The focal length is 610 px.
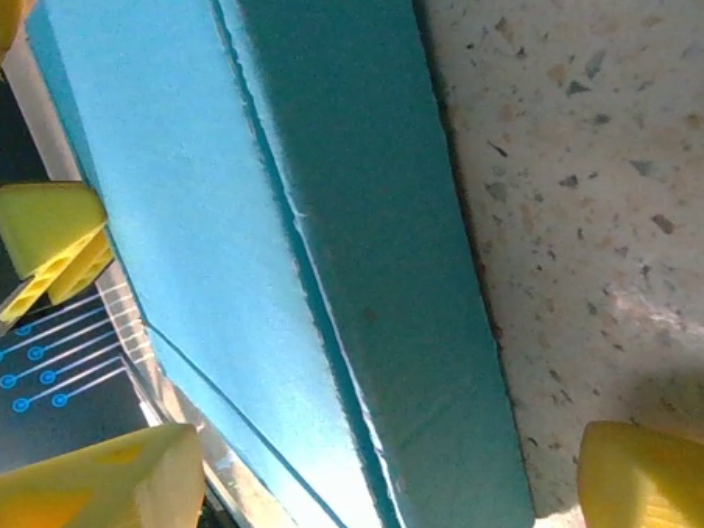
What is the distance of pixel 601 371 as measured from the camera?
92 millimetres

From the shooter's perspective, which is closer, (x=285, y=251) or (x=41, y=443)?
(x=285, y=251)

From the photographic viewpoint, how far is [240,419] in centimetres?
18.0

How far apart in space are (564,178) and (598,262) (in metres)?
0.013

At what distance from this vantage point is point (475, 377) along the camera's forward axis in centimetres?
11.0

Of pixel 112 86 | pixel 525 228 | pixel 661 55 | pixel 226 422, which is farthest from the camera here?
pixel 226 422

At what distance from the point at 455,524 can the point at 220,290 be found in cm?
7.0

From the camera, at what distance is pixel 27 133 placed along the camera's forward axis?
68.7 centimetres

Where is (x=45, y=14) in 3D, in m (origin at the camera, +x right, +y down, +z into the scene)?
(-0.097, -0.079, 0.191)

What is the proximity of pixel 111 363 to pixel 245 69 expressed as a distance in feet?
2.658

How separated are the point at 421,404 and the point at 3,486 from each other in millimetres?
61

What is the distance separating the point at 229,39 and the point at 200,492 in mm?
69

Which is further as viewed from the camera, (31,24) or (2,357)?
(2,357)

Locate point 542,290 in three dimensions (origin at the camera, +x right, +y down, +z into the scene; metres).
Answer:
(0.030, 0.004, 0.095)

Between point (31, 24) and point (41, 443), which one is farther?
point (41, 443)

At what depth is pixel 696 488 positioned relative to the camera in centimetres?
7.0

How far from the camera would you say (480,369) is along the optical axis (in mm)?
110

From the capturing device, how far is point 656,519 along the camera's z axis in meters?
0.069

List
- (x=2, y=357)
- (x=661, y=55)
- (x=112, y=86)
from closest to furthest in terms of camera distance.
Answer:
(x=661, y=55), (x=112, y=86), (x=2, y=357)

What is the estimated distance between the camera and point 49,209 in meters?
0.236

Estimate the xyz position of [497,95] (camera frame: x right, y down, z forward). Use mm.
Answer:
(21, -24, 86)

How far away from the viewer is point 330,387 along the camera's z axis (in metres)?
0.104
